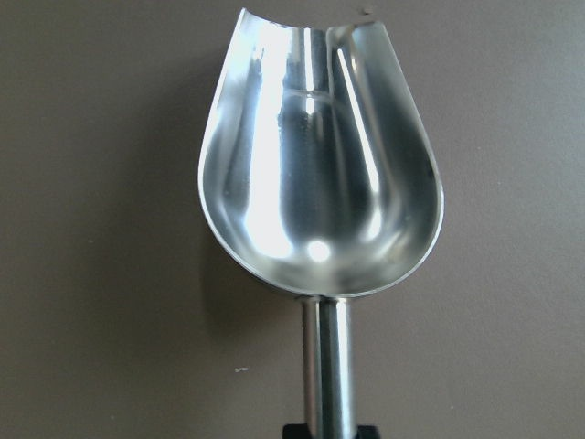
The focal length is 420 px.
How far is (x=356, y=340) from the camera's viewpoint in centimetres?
19.6

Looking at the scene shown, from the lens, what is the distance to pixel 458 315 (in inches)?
7.91

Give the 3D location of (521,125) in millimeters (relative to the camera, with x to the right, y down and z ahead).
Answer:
(120, -49, 222)

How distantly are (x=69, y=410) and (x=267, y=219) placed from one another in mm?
123

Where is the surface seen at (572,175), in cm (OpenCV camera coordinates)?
(14.4, -2.2, 21.8)

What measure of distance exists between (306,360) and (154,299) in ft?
0.32

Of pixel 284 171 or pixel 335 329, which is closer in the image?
pixel 335 329

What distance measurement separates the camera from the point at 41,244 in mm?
197

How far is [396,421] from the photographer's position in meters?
0.19

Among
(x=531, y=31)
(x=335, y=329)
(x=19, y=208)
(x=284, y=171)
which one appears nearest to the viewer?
(x=335, y=329)

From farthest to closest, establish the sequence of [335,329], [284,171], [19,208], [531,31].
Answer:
[531,31]
[19,208]
[284,171]
[335,329]

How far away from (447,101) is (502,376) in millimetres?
138

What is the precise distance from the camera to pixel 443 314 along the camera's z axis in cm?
20.1

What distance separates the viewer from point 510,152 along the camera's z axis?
21.8 centimetres

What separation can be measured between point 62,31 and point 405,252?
0.671ft

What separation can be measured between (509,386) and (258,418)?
4.60 inches

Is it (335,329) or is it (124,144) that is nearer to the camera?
(335,329)

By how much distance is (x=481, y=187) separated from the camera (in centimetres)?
21.4

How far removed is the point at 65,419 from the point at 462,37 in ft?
0.89

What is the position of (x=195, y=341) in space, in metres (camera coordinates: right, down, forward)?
(-0.045, 0.056, 0.193)

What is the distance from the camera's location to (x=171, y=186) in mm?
206

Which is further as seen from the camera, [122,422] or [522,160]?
[522,160]

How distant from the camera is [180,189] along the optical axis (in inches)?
8.11
